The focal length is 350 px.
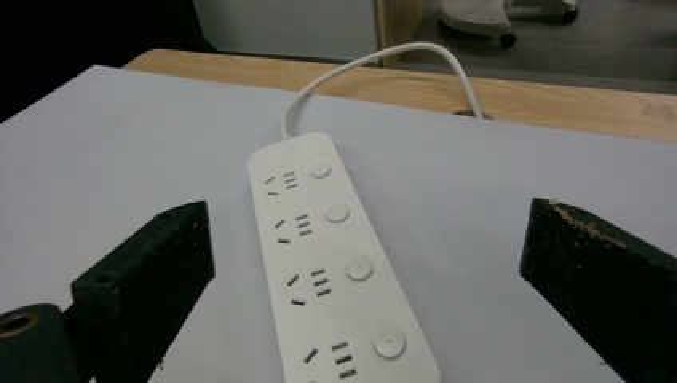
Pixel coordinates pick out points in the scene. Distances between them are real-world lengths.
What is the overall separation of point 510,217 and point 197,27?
5.148 ft

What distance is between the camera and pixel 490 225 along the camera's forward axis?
231mm

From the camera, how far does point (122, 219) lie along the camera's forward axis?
0.290 metres

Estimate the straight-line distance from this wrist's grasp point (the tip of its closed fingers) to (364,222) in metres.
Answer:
0.099

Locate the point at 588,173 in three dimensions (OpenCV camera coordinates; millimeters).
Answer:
(180, -13, 248)

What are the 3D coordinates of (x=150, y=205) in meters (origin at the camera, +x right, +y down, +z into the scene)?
(-0.161, 0.012, 0.297)

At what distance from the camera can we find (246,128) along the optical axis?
1.157 feet

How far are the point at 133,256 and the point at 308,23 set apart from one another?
5.083 feet

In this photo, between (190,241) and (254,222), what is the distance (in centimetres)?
18.7

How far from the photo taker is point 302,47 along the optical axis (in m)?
1.534

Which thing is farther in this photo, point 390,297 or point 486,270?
point 486,270

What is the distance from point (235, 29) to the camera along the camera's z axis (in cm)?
158.3

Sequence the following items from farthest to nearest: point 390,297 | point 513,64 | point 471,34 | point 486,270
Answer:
point 471,34
point 513,64
point 486,270
point 390,297

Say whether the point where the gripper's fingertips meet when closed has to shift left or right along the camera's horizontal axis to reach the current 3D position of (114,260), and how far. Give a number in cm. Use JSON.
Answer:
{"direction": "left", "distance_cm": 5.1}

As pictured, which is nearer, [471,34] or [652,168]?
[652,168]

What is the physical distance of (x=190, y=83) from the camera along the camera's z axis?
444 millimetres

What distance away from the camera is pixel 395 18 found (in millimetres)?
1441

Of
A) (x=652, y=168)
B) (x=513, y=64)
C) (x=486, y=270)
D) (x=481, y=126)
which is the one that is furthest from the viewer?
(x=513, y=64)

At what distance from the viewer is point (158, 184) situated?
0.314m

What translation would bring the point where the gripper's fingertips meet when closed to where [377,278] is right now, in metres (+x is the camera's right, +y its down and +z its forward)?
(0.012, 0.040, 0.071)

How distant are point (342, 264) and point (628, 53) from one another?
5.748 feet

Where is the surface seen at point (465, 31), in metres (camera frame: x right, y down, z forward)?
(0.606, -0.762, 1.642)

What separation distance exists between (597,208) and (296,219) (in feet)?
0.648

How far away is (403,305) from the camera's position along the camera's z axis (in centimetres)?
17.1

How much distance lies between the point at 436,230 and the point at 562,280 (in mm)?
152

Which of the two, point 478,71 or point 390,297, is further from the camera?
point 478,71

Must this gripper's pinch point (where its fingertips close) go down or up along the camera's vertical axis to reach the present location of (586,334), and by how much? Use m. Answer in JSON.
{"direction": "down", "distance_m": 0.025}
